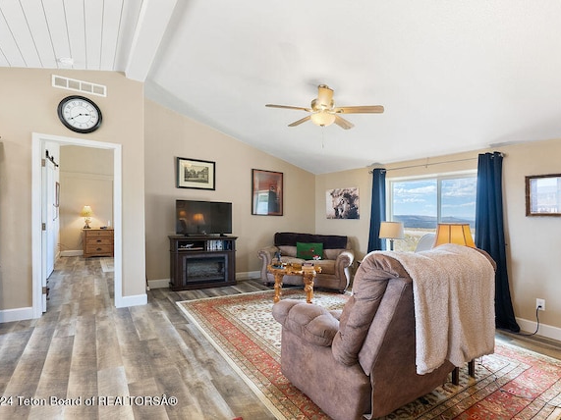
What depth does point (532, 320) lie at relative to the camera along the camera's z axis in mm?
3428

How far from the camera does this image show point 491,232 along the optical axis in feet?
11.9

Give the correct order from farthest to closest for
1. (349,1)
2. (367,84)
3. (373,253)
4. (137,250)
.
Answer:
(137,250)
(367,84)
(349,1)
(373,253)

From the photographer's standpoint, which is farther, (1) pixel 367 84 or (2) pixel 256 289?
(2) pixel 256 289

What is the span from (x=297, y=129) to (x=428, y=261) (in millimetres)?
3647

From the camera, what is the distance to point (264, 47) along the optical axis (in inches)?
122

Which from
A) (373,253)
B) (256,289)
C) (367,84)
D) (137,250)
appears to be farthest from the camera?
(256,289)

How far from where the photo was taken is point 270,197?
648cm

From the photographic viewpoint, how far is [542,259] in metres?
3.34

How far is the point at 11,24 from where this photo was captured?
9.52 feet

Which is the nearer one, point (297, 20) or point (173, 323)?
point (297, 20)

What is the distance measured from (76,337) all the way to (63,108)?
9.04 feet

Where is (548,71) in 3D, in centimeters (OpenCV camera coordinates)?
(221, -114, 242)

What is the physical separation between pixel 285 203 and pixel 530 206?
4248mm

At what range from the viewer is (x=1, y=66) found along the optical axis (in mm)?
3621

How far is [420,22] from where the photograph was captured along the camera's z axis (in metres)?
2.30

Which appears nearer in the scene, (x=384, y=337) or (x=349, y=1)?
(x=384, y=337)

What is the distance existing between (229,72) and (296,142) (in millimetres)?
2012

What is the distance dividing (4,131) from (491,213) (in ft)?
19.4

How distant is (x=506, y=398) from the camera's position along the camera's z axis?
6.98ft

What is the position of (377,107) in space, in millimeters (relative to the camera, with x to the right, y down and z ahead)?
(908, -956, 2790)

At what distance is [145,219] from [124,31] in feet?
9.76

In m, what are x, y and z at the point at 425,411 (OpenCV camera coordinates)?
(0.97, 1.34, 1.98)
